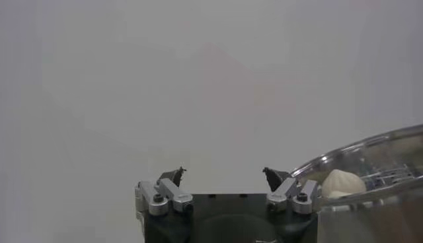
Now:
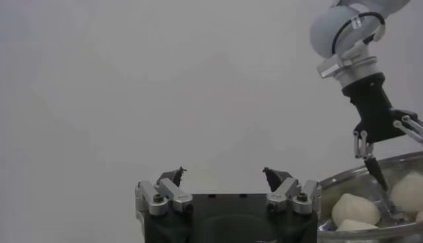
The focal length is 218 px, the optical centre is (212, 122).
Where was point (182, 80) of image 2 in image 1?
[176, 64]
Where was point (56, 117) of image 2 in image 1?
[51, 104]
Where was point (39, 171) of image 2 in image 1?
[37, 157]
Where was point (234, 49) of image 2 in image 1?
[227, 32]
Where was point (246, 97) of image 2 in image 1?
[240, 81]
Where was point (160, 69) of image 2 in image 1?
[153, 54]
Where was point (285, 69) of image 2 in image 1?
[278, 52]
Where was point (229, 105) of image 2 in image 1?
[223, 89]
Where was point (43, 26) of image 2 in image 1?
[32, 10]
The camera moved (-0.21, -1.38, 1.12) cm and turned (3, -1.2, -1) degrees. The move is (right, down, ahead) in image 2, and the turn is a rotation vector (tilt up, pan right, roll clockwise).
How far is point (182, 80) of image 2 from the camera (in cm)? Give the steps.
Match in image 1: (176, 64)
Lens distortion: small
With the camera's turn undone = (176, 64) rotated by (-3, 1.2, 1) degrees = (182, 76)
Shift in y = 76 - 80 = -4 px, too small to triangulate
Depth by eye ≈ 65.6 cm
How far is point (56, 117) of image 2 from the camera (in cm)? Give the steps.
Match in image 1: (51, 104)
Lens distortion: small
With the camera's turn undone = (51, 104) rotated by (-3, 1.2, 1) degrees = (59, 113)
Shift in y = 113 - 117 = -4 px, too small to triangulate
Depth by eye ≈ 62.8 cm
